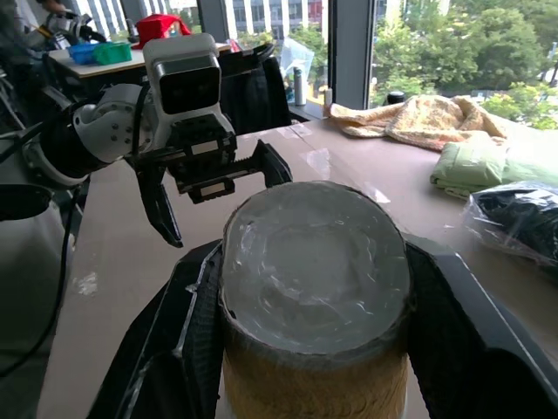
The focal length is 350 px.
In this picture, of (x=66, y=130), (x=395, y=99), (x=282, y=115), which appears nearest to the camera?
(x=66, y=130)

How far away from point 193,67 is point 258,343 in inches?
7.88

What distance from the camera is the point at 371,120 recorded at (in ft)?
2.236

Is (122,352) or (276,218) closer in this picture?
(122,352)

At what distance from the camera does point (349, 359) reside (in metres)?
0.071

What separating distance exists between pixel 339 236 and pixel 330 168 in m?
0.515

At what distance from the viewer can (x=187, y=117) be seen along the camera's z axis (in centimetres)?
25.4

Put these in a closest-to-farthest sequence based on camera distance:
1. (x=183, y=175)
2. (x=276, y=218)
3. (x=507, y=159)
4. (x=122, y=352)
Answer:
1. (x=122, y=352)
2. (x=276, y=218)
3. (x=183, y=175)
4. (x=507, y=159)

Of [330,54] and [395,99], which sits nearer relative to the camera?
[395,99]

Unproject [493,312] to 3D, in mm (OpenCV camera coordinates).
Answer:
(39, 19, 61)

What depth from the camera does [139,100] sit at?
0.299 meters

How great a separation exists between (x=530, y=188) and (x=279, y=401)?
15.28 inches

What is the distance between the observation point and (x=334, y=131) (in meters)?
0.704

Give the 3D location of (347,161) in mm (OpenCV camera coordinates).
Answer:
(128, -81, 601)

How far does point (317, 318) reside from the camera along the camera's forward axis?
7.6cm

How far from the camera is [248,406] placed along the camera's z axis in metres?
0.082

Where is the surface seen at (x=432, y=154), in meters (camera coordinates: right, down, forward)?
(0.266, -0.091, 0.579)

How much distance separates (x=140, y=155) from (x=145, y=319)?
0.199 m

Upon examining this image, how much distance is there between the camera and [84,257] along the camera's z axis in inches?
17.56

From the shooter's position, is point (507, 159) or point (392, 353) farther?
point (507, 159)

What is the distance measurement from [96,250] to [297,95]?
3.009ft

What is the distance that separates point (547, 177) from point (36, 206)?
555 mm

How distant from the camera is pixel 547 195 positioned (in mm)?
331
